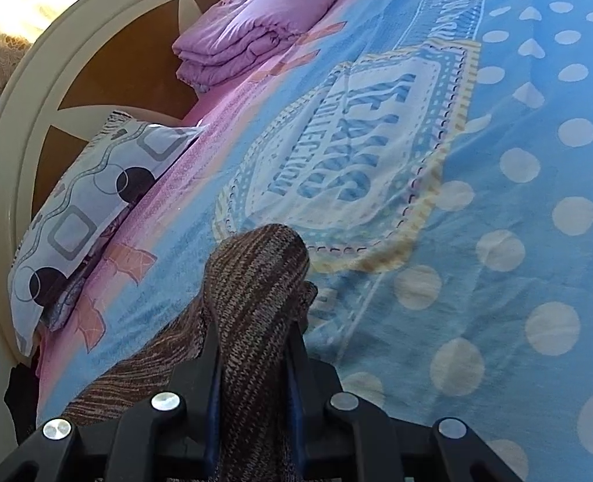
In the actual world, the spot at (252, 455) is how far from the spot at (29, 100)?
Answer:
106 centimeters
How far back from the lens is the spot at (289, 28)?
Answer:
74 centimeters
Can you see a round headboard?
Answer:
yes
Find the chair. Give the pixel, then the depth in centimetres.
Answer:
chair not visible
